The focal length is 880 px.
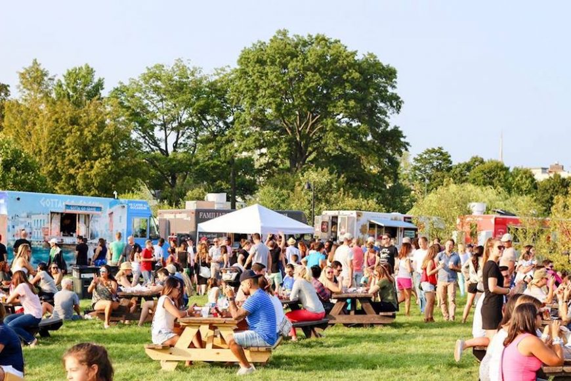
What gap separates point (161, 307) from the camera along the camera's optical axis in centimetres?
1108

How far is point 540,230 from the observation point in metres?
36.1

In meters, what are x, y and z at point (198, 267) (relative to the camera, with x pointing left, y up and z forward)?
(2.44, -2.14, 24.66)

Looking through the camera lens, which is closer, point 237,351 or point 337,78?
point 237,351

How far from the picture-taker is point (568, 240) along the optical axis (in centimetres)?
2627

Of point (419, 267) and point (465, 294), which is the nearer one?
point (419, 267)

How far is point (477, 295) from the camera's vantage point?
61.8 feet

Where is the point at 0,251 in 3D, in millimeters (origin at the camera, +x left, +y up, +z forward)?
(6316, -1362, 19516)

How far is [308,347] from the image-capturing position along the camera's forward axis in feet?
42.8

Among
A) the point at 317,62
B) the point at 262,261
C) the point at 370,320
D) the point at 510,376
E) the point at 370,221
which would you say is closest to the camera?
the point at 510,376

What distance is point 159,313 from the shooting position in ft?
36.5

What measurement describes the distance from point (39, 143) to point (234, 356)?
126 feet

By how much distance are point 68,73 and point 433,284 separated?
4336 cm

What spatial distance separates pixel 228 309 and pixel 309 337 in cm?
233

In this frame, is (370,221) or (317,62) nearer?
(370,221)

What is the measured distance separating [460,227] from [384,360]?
30651mm

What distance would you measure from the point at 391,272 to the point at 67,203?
13700 mm

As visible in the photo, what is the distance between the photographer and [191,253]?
25.0 m

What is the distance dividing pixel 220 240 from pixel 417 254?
8305 mm

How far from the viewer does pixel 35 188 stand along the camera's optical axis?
41.5 m

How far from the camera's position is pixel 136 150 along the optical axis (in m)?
56.3

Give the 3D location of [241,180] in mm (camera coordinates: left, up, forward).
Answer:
(2992, 643, 59375)

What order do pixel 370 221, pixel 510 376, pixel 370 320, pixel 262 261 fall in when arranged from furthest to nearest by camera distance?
pixel 370 221 > pixel 262 261 > pixel 370 320 > pixel 510 376
